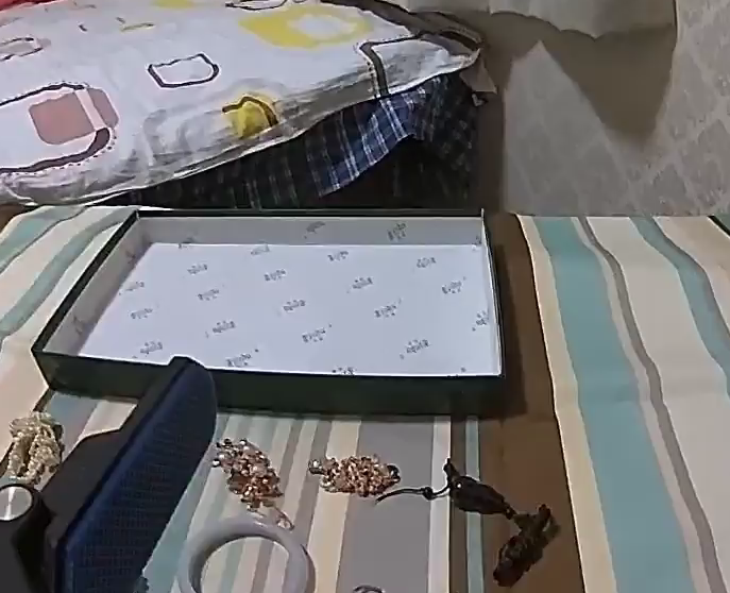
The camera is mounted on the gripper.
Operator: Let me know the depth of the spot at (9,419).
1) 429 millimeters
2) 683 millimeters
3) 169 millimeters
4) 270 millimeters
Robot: 1
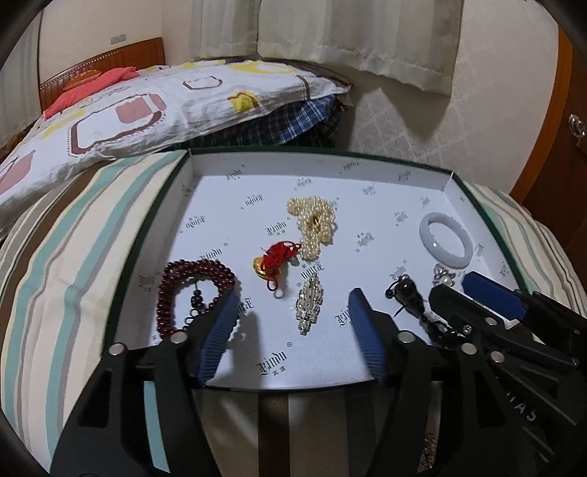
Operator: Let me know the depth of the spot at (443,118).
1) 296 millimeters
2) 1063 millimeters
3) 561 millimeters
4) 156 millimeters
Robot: 3
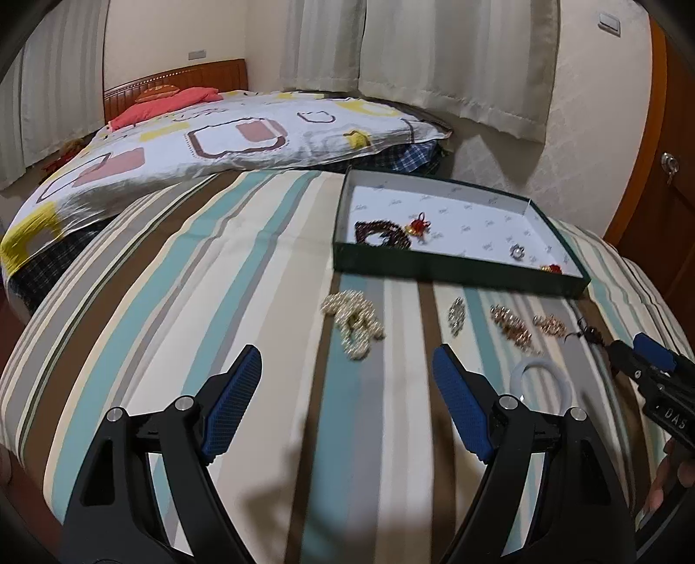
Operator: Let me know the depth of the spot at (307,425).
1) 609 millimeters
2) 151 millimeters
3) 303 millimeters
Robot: 2
